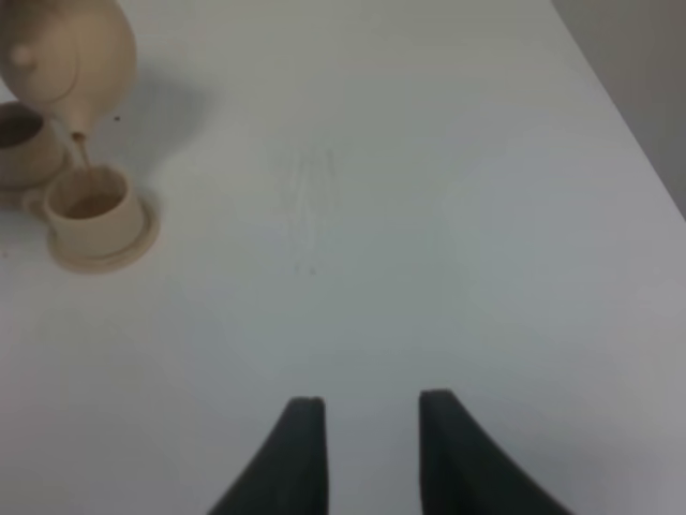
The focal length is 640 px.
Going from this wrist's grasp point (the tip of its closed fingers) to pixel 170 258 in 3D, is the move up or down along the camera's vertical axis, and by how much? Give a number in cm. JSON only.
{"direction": "up", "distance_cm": 3.3}

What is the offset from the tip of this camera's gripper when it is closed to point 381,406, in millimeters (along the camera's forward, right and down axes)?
(234, 17, 48)

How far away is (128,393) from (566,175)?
327 mm

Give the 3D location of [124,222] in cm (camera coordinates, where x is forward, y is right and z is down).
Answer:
(40.2, -13.4, -2.4)

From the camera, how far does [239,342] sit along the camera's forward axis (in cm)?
38.0

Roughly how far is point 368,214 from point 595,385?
17.9 cm

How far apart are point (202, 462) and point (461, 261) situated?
20.0cm

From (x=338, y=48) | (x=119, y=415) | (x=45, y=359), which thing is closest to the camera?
(x=119, y=415)

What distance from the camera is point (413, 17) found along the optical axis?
59.4 centimetres

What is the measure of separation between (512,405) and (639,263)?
0.14m

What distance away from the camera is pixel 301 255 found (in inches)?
16.56

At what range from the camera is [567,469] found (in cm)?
33.2

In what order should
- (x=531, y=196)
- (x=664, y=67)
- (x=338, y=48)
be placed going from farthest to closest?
(x=338, y=48), (x=664, y=67), (x=531, y=196)

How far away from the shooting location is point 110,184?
16.51 inches

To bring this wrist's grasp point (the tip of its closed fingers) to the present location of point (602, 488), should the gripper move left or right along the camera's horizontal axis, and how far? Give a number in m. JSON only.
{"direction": "right", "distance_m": 0.126}

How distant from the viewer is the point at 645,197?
45.0 cm

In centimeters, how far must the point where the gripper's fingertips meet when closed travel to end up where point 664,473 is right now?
4.9

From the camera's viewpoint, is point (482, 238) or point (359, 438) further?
point (482, 238)

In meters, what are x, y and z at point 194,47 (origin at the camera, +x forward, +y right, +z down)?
(0.567, -0.127, -0.186)

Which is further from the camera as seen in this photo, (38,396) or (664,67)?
(664,67)

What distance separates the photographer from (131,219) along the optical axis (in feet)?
1.34

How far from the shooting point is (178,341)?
38.1cm

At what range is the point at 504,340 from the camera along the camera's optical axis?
0.38 meters

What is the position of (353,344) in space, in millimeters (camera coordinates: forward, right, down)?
(378, 7, 49)

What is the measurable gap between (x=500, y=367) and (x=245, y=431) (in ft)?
0.48

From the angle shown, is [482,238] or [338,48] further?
[338,48]

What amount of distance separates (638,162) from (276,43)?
1.028ft
